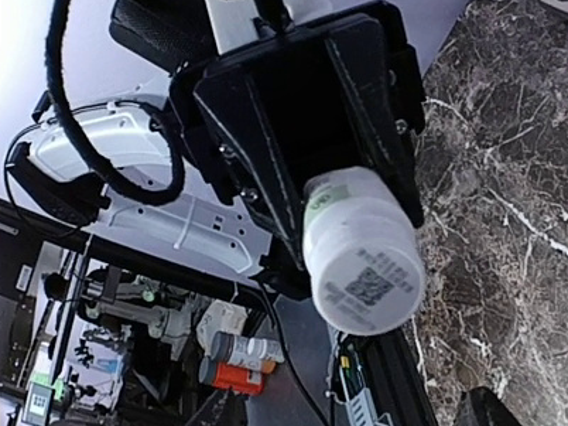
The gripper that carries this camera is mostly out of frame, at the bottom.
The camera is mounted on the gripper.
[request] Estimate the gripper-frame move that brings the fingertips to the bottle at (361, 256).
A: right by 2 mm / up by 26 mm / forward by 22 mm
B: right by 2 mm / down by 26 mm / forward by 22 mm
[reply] A
